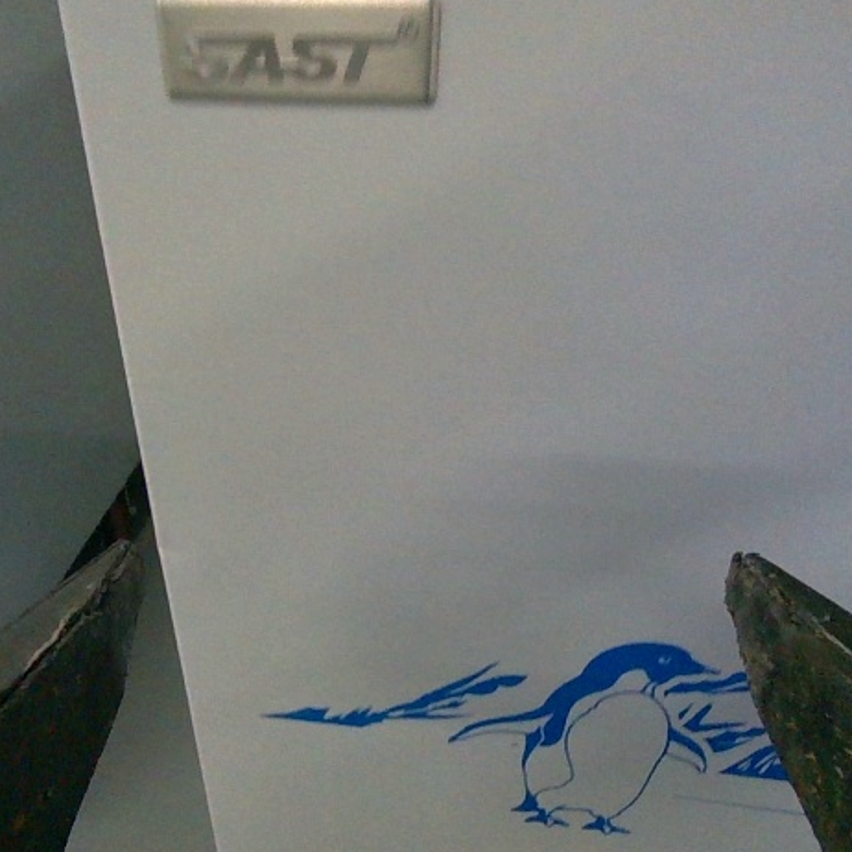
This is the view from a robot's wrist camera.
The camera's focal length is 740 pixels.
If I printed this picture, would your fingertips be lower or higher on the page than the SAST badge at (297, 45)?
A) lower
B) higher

A

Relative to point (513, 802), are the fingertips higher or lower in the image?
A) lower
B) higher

B

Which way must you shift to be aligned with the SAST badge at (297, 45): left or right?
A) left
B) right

A

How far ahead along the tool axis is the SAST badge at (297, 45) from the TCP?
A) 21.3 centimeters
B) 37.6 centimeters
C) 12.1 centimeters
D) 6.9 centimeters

C

